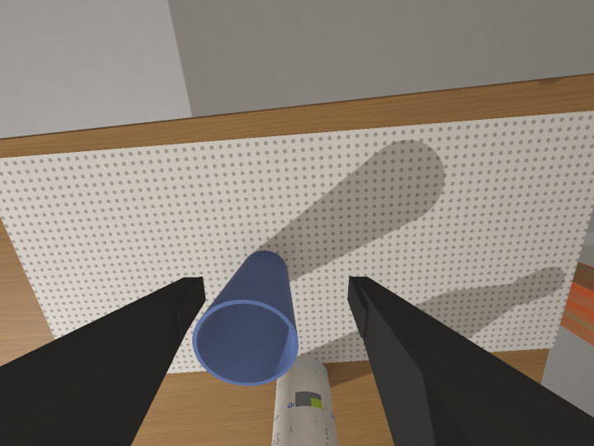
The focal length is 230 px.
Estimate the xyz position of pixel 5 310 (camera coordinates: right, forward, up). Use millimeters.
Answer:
(-350, 280, -104)

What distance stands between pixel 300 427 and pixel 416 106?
1.067 feet

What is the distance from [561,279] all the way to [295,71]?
102.0 centimetres

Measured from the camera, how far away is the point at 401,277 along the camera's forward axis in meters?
0.271

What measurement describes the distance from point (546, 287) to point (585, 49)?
1.345 meters

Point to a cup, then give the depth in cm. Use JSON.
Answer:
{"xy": [250, 329], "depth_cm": 21.8}

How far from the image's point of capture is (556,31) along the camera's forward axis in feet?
3.038

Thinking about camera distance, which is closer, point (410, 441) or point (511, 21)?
point (410, 441)

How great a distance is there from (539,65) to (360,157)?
1319mm

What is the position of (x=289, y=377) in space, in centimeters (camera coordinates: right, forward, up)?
(-0.8, 27.9, -18.4)

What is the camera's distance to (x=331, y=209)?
0.248 meters

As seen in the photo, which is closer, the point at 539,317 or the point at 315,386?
the point at 315,386

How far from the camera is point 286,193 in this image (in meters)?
0.243

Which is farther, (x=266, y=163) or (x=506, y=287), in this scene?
(x=506, y=287)

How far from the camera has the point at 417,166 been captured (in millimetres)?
236

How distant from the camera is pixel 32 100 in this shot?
3.215 ft

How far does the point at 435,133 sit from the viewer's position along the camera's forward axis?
0.746ft

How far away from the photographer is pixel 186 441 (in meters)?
0.345
